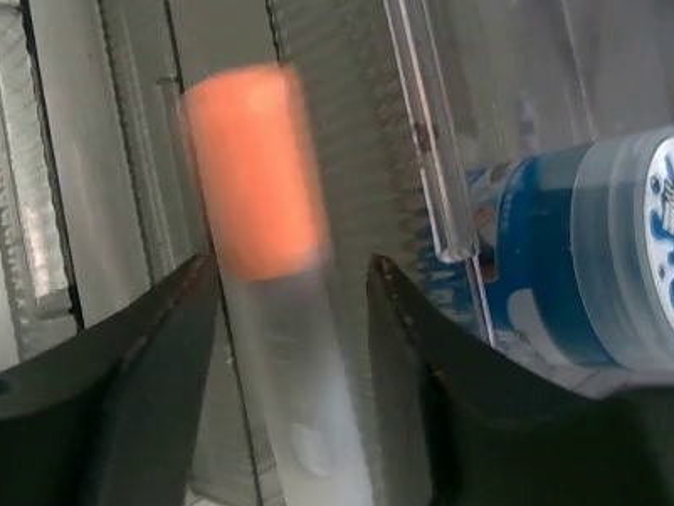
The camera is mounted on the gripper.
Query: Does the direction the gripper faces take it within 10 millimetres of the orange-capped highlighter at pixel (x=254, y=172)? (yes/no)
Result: No.
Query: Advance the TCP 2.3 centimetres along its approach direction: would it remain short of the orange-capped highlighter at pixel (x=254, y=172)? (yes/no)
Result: No.
